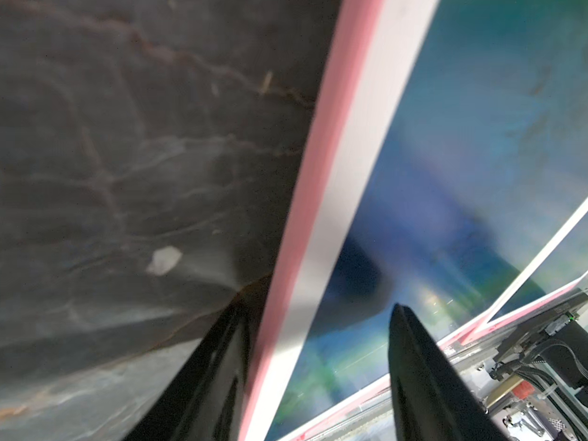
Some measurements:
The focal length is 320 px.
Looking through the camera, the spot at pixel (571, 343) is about 0.415m away.
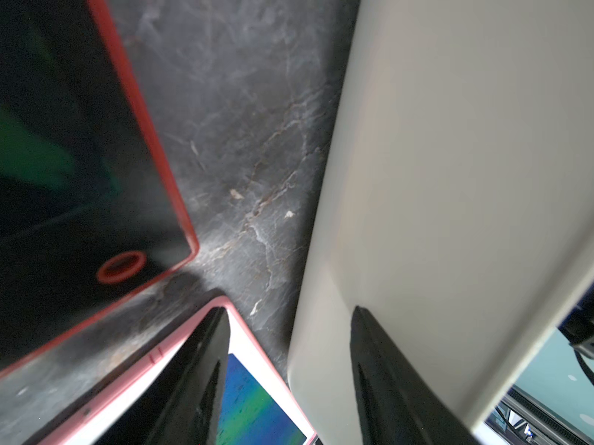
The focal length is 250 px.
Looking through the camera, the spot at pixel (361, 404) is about 0.087m away.
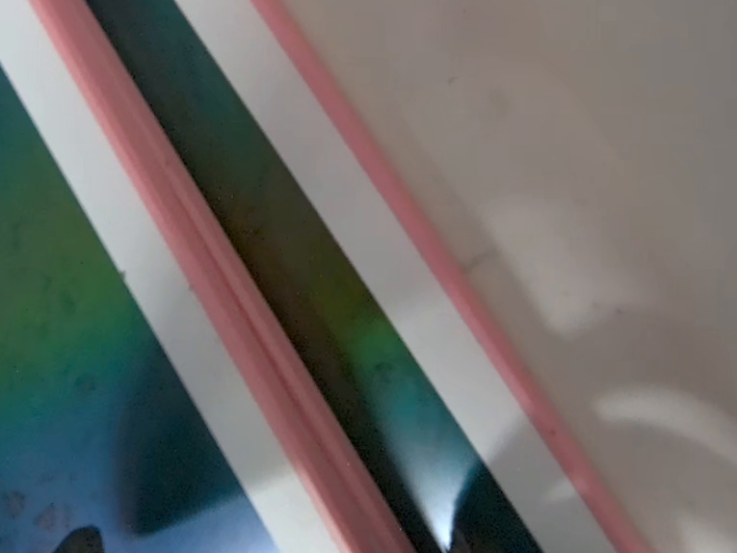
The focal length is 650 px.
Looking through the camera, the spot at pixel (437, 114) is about 0.088m away.
